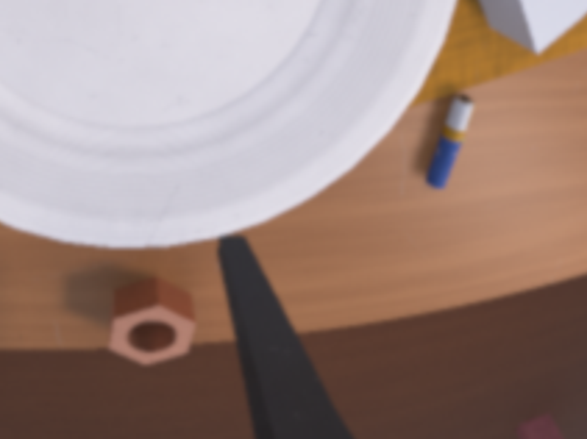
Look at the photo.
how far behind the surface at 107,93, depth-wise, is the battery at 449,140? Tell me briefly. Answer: The gap is 2.2 inches.
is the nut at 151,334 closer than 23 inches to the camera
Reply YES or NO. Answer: YES
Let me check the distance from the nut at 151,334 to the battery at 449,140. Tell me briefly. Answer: Looks like 6.8 inches.
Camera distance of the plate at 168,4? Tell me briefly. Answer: The camera is 6.7 inches from the plate at 168,4.
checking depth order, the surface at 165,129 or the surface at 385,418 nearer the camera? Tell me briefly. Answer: Looks like the surface at 165,129.
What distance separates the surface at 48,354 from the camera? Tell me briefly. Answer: Depth: 47.4 inches.
